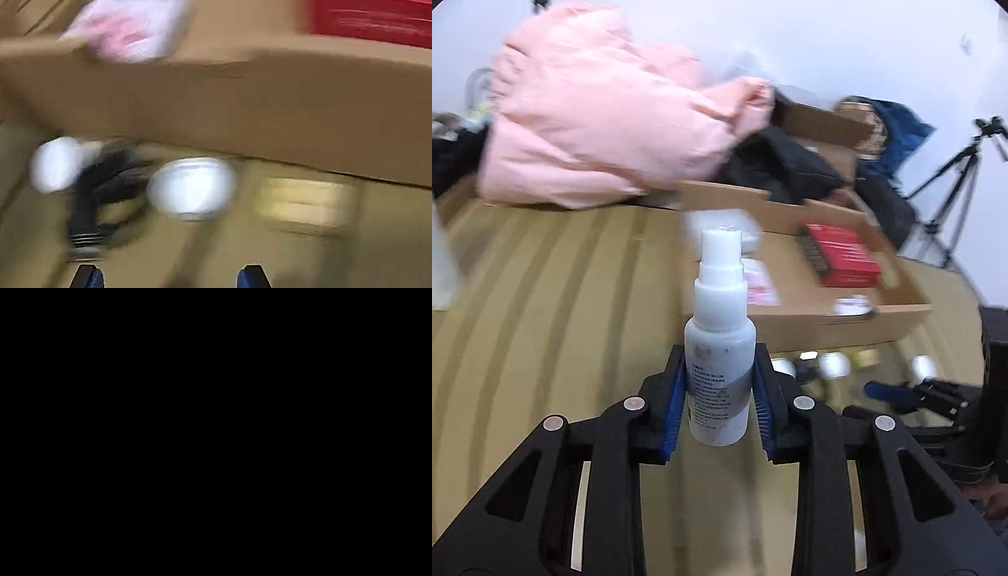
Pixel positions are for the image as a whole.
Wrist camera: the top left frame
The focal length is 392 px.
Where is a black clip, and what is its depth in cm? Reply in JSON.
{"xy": [108, 188], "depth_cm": 19.0}
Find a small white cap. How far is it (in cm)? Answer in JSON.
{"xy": [57, 165], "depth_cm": 19.5}
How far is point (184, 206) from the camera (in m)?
0.171
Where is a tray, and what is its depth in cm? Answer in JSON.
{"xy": [273, 118], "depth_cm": 15.1}
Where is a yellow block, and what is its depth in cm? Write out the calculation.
Location: (305, 197)
Edges: (303, 232), (308, 179)
Size in pixels = sqrt((308 - 303)**2 + (232 - 179)**2) = 53 px
True size ~ 2.2 cm
Distance from the camera = focal length * true size / size in pixels = 392 * 2.2 / 53 = 16.3 cm
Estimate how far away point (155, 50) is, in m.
0.229
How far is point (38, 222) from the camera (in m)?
0.199
